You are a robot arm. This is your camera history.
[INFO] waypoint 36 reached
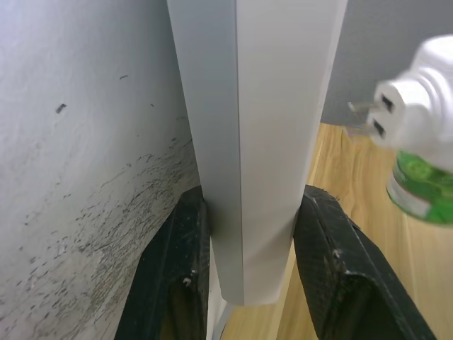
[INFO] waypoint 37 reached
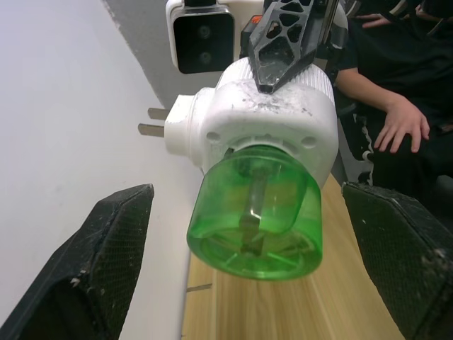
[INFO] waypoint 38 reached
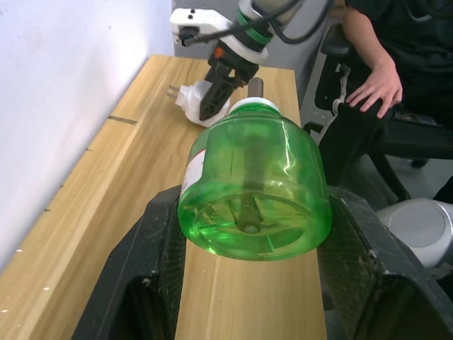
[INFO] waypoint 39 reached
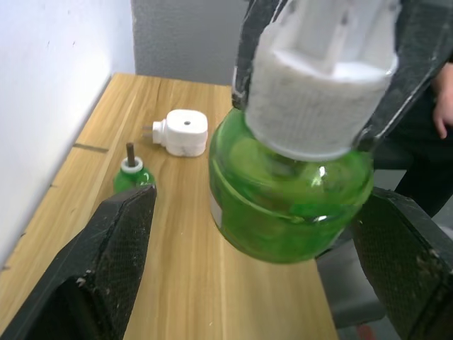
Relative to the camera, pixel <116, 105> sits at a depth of 17.3 in.
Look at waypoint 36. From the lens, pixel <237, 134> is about 2.5 in away.
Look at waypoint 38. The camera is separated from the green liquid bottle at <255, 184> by 2.6 in.
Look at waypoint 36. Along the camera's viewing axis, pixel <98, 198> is 3.0 in out.
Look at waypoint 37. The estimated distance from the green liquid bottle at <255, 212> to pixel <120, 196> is 1.6 in.
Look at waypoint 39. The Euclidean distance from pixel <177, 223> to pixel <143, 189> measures 8.2 in.
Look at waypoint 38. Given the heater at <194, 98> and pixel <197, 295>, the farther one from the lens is the heater at <194, 98>.
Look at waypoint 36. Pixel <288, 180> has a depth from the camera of 2.8 in.
